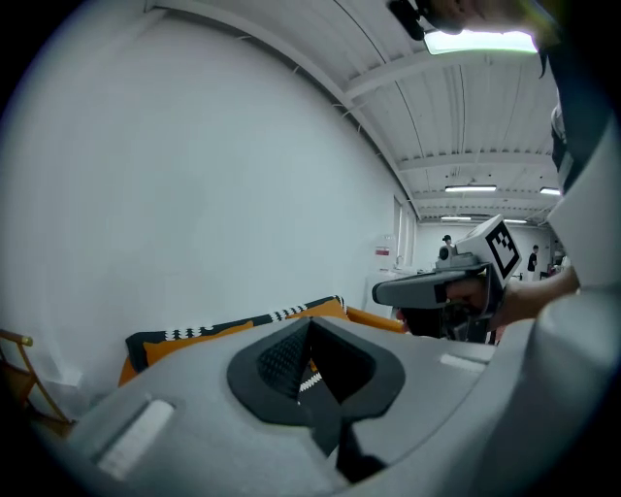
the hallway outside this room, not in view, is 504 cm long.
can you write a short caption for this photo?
a fisheye view from a gripper in a big white room, with a hand holding another device off to the right.
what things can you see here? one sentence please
there's a grey and black gripper, a hand holding a device with a black and white marker, something orange with black and white patterned fabric, a wooden-framed piece of furniture, a white wall, ceiling lights and a few people in the background.
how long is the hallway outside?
the hallway outside is 504 cm long, going by the note given.
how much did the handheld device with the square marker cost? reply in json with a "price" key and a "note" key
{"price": null, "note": "can't tell the price from the photo"}
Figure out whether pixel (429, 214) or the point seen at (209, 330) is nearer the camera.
the point seen at (209, 330)
